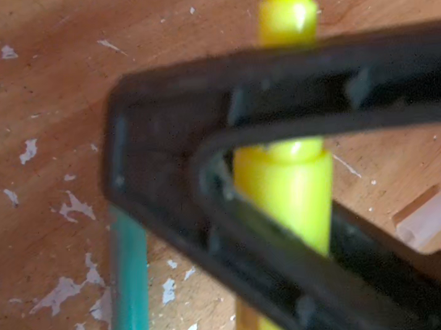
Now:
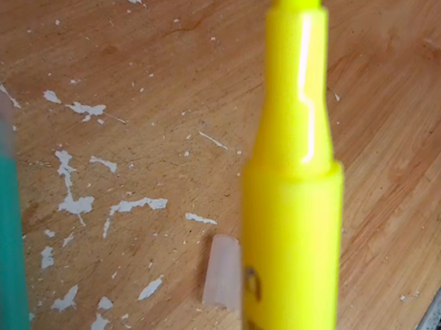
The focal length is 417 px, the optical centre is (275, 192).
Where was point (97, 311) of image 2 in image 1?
out of view
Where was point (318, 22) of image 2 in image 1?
moved
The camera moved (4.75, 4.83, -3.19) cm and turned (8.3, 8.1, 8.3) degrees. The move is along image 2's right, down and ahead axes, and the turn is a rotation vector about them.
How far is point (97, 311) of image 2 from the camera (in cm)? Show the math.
Match in image 1: out of view, so can't triangulate
Estimated depth: about 21.1 cm
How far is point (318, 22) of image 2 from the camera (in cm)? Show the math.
Match in image 1: it moved, so can't triangulate
Estimated depth: about 5.3 cm
